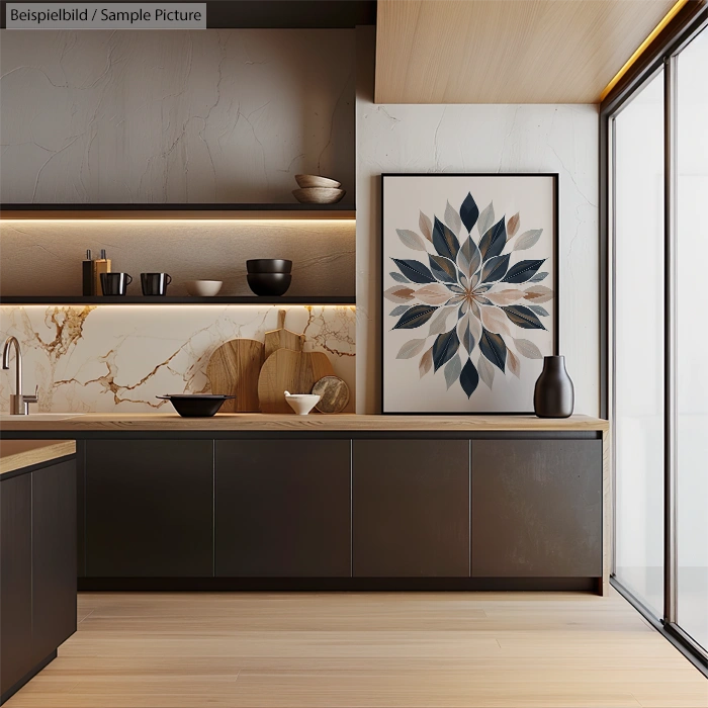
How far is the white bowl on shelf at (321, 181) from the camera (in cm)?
384.8
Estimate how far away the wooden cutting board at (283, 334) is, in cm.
408.2
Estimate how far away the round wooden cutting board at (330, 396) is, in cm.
400.4
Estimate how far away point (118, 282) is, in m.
3.889
